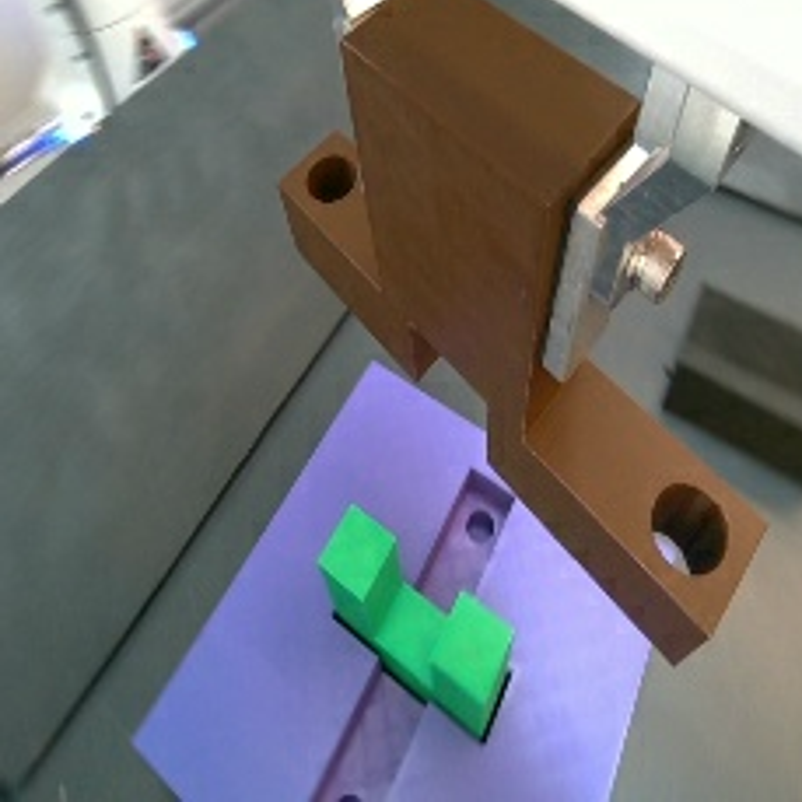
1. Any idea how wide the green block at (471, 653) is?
1.3 inches
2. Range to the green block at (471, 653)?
10.3 inches
